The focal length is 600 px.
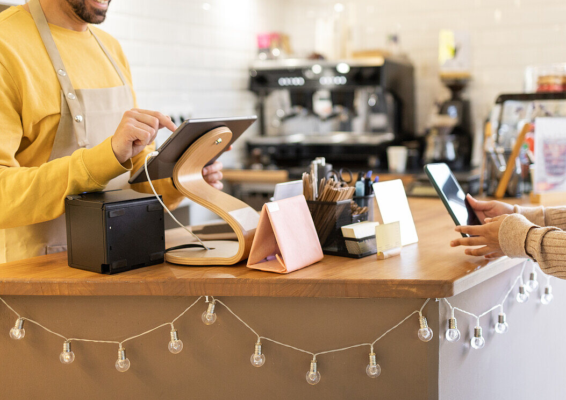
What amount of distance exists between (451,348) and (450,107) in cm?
327

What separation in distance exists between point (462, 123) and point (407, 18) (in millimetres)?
978

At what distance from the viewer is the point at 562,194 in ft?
8.85

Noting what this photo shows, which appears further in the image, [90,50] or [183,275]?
[90,50]

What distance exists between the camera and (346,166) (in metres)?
4.56

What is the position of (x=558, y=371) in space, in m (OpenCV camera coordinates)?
(1.01, 0.63, 2.21)

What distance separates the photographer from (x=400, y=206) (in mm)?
1842

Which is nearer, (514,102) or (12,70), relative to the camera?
(12,70)

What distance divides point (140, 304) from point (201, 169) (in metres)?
0.41

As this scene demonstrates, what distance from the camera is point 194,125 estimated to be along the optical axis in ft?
4.82

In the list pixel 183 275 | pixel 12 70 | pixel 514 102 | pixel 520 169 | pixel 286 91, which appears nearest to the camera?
pixel 183 275

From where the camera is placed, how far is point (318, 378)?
4.73 ft

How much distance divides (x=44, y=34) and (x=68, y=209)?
25.7 inches

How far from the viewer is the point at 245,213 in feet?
5.30

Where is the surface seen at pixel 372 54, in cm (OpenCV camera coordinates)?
(66, -107, 446)

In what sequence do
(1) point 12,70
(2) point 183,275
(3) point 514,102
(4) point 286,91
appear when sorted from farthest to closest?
(4) point 286,91 > (3) point 514,102 > (1) point 12,70 > (2) point 183,275

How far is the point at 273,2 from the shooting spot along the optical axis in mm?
5189

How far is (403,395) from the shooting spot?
1.44 metres

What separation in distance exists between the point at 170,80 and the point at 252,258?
2817mm

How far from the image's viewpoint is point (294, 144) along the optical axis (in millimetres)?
4646

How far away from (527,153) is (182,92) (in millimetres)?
2319

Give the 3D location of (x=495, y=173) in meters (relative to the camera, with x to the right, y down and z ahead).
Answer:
(0.99, -0.12, 2.82)

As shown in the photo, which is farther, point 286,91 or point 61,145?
point 286,91
